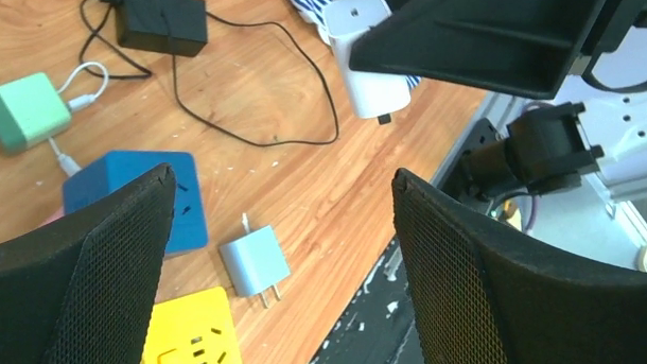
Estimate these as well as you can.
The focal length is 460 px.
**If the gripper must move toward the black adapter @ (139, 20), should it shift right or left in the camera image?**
left

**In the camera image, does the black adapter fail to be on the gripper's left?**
no

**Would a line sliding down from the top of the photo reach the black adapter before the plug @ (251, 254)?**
yes

